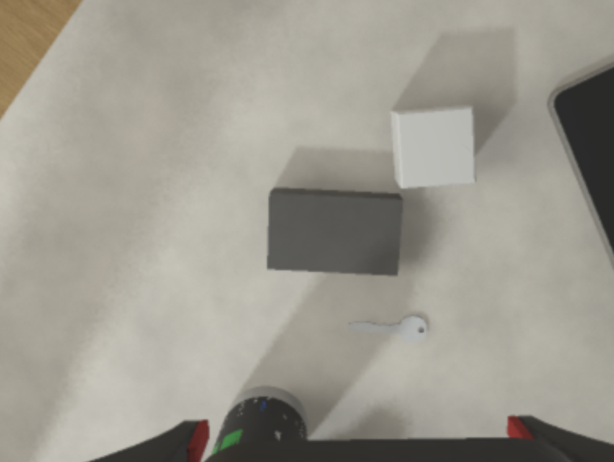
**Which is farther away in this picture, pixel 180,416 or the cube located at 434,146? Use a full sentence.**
Ranking pixel 180,416 and the cube located at 434,146 by depth, the farther comes out as pixel 180,416.

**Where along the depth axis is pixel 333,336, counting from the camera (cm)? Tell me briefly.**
In camera coordinates, pixel 333,336 has a depth of 40.9 cm.

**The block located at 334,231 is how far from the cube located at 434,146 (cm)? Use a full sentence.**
The block located at 334,231 lies at a distance from the cube located at 434,146 of about 7.9 cm.

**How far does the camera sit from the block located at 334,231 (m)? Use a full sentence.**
Measured from the camera, the block located at 334,231 is 0.368 m away.

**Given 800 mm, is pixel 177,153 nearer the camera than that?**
yes

